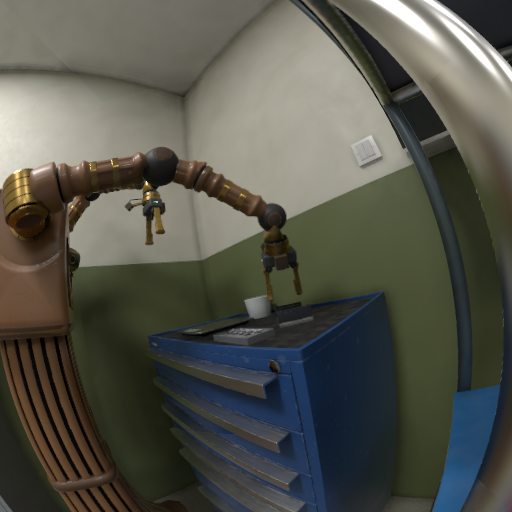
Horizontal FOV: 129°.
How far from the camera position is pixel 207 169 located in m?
0.482

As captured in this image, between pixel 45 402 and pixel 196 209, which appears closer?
pixel 45 402

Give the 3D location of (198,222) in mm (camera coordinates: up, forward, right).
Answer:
(201, 1323, -344)

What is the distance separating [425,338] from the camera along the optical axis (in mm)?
502

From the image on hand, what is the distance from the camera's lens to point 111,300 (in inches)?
35.00

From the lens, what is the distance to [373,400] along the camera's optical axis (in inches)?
15.96

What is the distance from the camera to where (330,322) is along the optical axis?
440 mm

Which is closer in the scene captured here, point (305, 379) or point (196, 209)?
point (305, 379)

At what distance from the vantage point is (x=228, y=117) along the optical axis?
1.102 metres

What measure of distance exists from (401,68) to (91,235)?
1.243m

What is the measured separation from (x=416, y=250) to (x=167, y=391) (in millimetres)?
831

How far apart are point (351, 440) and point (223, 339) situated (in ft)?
1.149

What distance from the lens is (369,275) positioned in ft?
2.090

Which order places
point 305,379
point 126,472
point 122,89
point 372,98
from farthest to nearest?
point 122,89
point 126,472
point 372,98
point 305,379

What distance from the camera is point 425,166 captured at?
0.901 feet

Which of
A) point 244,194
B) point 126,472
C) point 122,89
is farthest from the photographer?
point 122,89

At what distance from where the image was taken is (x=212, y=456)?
46.1 centimetres

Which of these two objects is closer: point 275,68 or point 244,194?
point 244,194

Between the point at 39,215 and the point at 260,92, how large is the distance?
1060mm

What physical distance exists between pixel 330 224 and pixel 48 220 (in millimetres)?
818

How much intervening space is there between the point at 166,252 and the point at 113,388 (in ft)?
2.464

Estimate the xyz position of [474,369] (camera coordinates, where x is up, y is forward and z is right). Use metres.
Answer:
(-0.325, 0.374, 0.625)

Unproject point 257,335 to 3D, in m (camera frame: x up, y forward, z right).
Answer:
(-0.153, 0.418, 0.003)
